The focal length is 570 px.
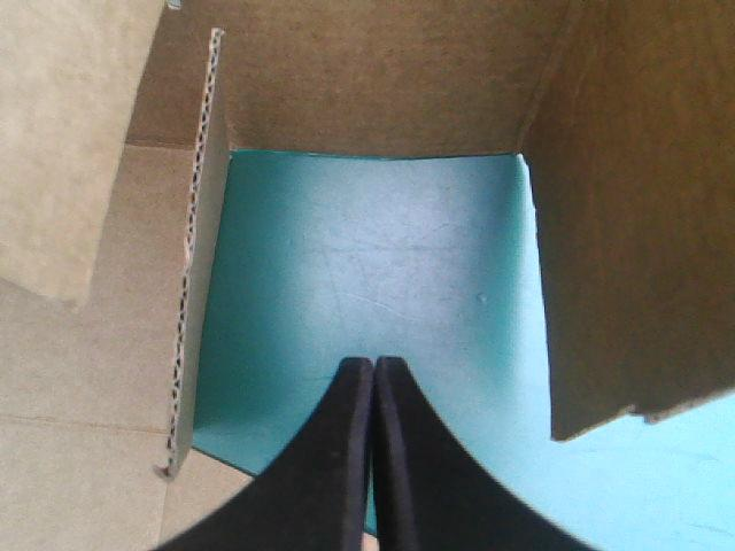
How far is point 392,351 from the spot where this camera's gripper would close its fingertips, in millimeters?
70

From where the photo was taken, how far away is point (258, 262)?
0.198 meters

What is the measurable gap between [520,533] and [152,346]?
158 mm

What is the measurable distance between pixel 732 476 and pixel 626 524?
38mm

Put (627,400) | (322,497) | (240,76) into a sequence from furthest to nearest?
(240,76)
(627,400)
(322,497)

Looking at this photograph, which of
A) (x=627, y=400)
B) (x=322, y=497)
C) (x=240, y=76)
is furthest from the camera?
(x=240, y=76)

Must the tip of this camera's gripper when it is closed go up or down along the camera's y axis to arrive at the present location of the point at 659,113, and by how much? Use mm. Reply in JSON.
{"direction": "up", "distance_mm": 57}

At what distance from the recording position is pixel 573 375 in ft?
0.501

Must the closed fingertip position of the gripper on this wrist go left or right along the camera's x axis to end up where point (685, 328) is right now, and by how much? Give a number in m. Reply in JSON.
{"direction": "right", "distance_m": 0.052}

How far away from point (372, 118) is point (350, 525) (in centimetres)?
14.3

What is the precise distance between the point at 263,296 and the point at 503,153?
9.9 cm

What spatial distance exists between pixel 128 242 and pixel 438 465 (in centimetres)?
15.5

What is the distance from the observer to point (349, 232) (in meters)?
0.200

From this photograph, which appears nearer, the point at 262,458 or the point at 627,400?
the point at 627,400

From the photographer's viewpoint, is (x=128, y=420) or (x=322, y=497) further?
(x=128, y=420)

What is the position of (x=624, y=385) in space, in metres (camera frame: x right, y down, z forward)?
(0.054, 0.028, 0.119)

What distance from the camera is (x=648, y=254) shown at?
0.109m

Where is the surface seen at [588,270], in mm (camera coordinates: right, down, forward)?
(55, 5, 142)

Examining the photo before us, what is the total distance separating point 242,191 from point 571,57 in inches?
4.53

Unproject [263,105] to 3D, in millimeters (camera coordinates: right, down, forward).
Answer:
(-33, -46, 181)

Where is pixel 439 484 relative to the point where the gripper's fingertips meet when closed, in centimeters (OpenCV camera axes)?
(0.8, -0.2, -4.9)

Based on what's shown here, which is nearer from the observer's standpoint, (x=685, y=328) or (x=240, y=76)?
(x=685, y=328)

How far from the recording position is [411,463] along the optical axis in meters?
0.079

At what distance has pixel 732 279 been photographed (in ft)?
0.273

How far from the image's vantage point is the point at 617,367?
4.85 inches

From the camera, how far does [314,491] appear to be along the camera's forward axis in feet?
0.234

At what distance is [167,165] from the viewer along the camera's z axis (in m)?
0.203
